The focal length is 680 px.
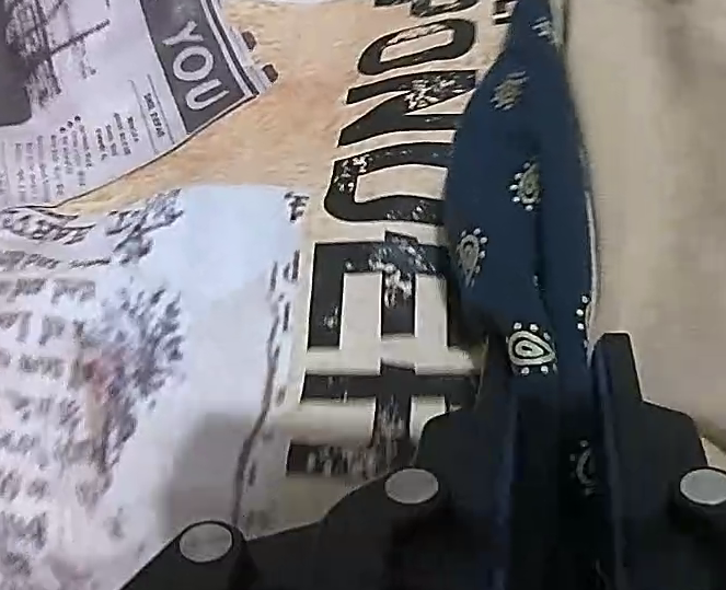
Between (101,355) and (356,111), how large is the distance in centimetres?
10.3

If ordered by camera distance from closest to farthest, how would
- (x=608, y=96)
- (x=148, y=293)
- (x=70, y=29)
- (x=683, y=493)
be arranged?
(x=683, y=493)
(x=608, y=96)
(x=148, y=293)
(x=70, y=29)

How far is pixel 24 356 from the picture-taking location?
0.16 m

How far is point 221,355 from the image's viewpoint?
0.16 metres

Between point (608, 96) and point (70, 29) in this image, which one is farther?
point (70, 29)

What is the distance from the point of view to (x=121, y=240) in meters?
0.18

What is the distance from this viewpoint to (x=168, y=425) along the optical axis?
15.3cm

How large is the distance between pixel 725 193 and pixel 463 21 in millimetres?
122

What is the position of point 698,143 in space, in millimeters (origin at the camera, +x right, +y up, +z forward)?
(71, 32, 128)

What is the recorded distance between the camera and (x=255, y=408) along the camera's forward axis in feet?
0.50

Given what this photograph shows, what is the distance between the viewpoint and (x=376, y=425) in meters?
0.14

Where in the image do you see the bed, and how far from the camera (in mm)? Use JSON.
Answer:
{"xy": [11, 97], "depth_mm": 232}

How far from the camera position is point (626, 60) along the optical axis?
0.14m

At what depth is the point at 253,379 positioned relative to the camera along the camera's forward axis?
15.4 cm

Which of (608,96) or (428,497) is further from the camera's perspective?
(608,96)

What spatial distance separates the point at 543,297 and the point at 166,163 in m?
0.14

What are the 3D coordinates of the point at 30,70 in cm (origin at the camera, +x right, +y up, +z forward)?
(-13.8, 7.9, 23.4)

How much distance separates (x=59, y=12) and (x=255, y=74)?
0.09m
